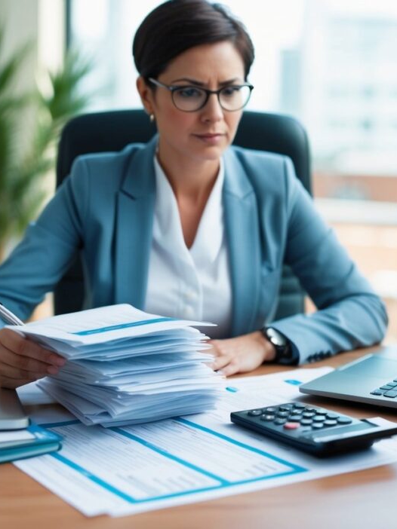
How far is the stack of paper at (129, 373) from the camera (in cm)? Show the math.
Endpoints: (40, 385), (211, 355)
Real span: about 20.8 cm
Apparent span = sqrt((211 - 40)^2 + (385 - 355)^2) = 174 px
Focal length: about 850 px
Depth = focal length * real span / apparent span = 850 * 20.8 / 174 = 101.6 cm
